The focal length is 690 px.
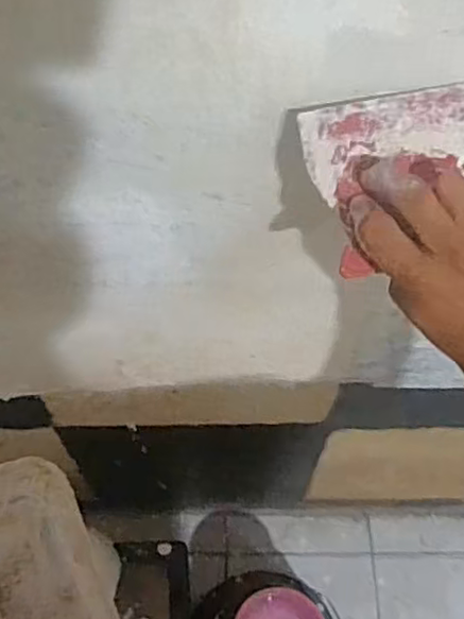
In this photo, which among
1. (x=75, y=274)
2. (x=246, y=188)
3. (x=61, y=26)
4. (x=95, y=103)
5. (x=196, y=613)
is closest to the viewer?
(x=61, y=26)

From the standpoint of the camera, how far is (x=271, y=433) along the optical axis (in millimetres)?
1417

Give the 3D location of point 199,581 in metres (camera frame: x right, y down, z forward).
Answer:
(-0.066, 0.542, 1.358)

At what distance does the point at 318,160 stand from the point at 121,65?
0.134 m

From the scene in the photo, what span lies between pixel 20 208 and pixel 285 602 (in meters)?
0.735

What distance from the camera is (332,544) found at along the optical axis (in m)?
1.397

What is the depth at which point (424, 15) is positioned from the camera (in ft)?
1.343

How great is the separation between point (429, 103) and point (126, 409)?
60.2cm

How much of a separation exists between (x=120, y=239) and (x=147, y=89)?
0.170 m

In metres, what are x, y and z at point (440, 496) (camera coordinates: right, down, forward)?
(0.424, 0.382, 1.417)

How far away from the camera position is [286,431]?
55.70 inches

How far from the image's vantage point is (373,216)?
0.406 meters

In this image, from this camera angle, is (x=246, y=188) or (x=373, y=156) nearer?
(x=373, y=156)

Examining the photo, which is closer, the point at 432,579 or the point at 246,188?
the point at 246,188

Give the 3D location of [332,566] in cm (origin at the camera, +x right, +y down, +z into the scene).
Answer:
(20.3, 51.8, 138.4)

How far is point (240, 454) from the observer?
1.406 m

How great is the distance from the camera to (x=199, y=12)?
0.401m

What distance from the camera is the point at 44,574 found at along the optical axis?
45.2 cm

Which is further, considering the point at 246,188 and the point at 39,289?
the point at 39,289

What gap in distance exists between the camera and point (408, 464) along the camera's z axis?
1426 mm

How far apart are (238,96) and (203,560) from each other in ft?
3.667

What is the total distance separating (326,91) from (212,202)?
0.133 metres

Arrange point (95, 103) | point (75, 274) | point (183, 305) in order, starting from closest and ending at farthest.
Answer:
point (95, 103) → point (75, 274) → point (183, 305)
